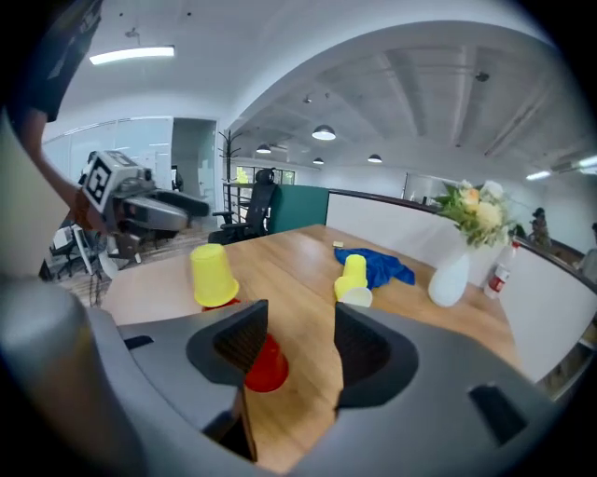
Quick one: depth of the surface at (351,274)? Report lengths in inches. Close to 13.0 inches.
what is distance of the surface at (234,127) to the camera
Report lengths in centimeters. Looks like 212.9 centimeters.
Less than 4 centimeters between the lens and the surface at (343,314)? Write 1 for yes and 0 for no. 0
